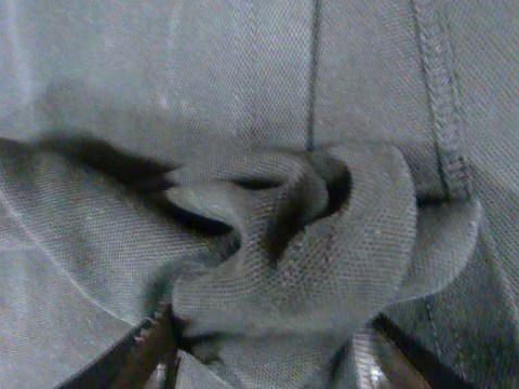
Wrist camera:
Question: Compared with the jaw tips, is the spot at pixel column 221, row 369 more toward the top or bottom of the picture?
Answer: The spot at pixel column 221, row 369 is closer to the bottom edge than the jaw tips.

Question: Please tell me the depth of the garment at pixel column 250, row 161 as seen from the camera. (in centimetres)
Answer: I'd say 9.0 centimetres.

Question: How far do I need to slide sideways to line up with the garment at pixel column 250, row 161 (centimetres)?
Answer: About 0.6 centimetres left, I think.

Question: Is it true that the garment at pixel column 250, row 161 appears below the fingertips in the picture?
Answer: No.

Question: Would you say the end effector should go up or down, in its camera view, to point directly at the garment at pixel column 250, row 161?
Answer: Looks like up.

